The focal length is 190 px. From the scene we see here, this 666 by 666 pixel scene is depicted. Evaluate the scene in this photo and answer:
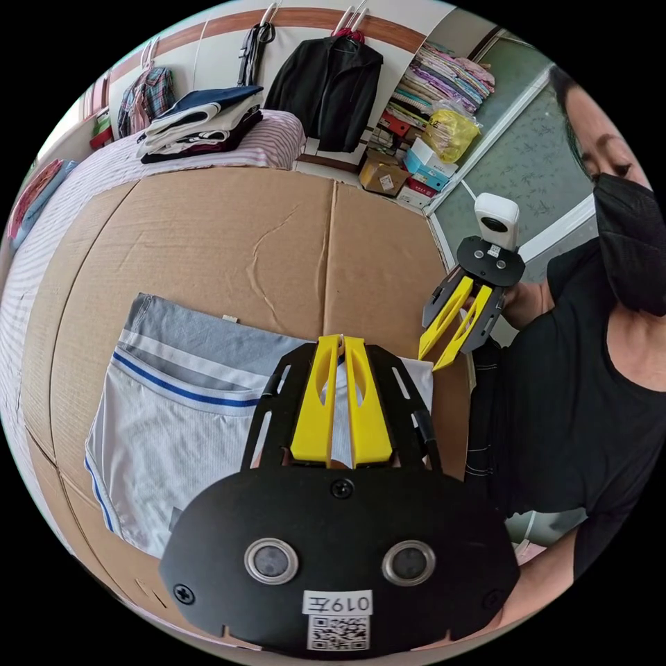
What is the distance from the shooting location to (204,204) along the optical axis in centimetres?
35.2

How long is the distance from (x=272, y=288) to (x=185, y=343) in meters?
0.178

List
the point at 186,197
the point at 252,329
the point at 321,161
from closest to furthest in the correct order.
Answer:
1. the point at 252,329
2. the point at 186,197
3. the point at 321,161

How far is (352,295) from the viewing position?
15.03 inches

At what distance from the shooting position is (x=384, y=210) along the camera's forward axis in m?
0.514

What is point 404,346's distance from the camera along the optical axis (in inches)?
15.15

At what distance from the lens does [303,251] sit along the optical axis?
380mm

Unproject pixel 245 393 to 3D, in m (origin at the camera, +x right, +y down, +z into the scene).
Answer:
(-0.127, 0.077, 0.251)

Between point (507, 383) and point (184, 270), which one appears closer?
point (184, 270)

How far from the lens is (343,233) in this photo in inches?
16.74

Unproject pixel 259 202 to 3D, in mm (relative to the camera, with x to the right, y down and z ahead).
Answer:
(-191, -332, 390)

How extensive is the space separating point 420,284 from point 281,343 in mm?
366

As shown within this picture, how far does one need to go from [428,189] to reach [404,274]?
8.132 ft

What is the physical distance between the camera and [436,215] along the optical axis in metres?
2.130

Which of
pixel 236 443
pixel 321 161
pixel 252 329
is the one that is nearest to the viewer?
pixel 236 443

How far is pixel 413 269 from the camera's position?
46.7 centimetres

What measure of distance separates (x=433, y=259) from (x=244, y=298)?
1.702ft

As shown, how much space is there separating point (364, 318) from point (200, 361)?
29.7 cm

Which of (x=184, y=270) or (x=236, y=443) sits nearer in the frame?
(x=236, y=443)

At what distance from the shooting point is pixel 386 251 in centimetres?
45.2

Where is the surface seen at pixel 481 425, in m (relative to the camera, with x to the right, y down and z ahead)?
(0.381, 0.232, 0.404)

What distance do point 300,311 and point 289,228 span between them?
0.204m

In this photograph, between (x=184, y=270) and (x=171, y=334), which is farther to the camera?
(x=184, y=270)
